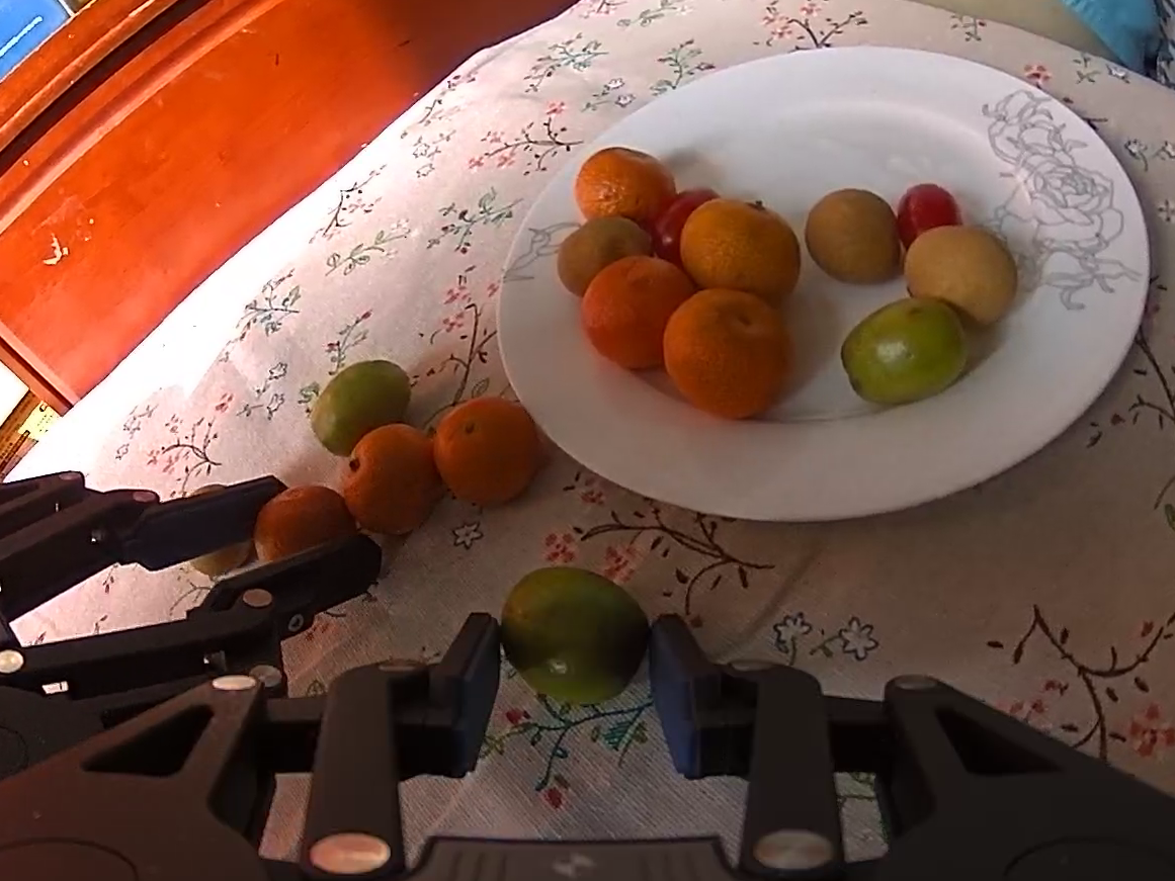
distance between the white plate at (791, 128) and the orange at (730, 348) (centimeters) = 13
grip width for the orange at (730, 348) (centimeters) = 3
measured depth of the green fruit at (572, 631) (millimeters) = 136
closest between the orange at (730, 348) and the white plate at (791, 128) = orange
